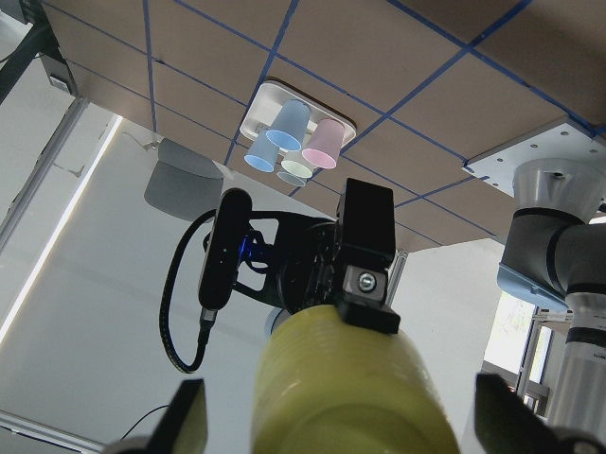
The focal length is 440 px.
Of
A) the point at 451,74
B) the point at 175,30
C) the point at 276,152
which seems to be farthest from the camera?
the point at 276,152

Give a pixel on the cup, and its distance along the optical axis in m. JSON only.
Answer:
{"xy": [349, 388], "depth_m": 0.160}

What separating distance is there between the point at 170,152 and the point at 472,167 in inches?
68.42

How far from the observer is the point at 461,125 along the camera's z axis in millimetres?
776

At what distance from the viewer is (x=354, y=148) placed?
997 millimetres

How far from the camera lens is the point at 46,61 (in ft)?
3.80

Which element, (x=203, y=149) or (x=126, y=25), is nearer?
(x=126, y=25)

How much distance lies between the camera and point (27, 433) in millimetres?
1214

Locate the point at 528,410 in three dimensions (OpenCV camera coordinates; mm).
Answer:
(61, 49, 119)

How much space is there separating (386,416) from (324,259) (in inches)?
5.99

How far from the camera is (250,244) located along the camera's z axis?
374mm

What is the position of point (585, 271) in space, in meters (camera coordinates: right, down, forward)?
(0.397, 0.061, 0.618)

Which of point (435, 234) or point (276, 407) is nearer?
point (276, 407)

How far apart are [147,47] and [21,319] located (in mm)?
1931

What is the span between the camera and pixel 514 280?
28.54 inches

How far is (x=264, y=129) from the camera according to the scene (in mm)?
1060

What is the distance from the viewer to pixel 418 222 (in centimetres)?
128.2

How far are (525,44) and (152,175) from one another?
6.895 ft
